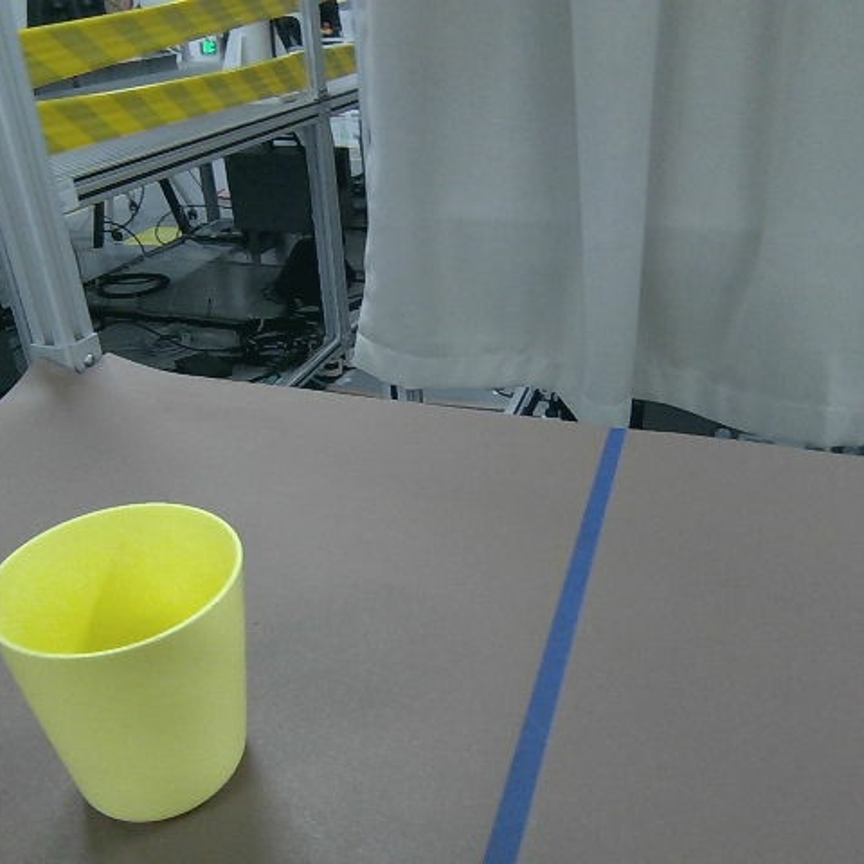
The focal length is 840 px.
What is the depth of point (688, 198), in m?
1.008
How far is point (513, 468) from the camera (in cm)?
48.0
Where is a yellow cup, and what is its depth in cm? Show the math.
Position in the image: (116, 620)
Edge pixels: (75, 518), (224, 781)
Apparent size = √((224 − 75)² + (781 − 518)²) = 302 px
Real size ≈ 10.4 cm
Distance = focal length × real size ÷ apparent size = 840 × 10.4 ÷ 302 = 28.9 cm
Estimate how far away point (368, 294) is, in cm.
114.9
